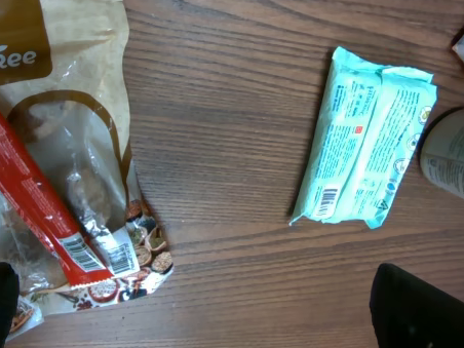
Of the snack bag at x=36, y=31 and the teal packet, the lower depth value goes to the snack bag.
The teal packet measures 7.1 cm across.
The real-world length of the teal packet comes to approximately 11.5 cm.
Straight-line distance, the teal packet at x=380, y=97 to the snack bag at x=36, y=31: 21.3 cm.
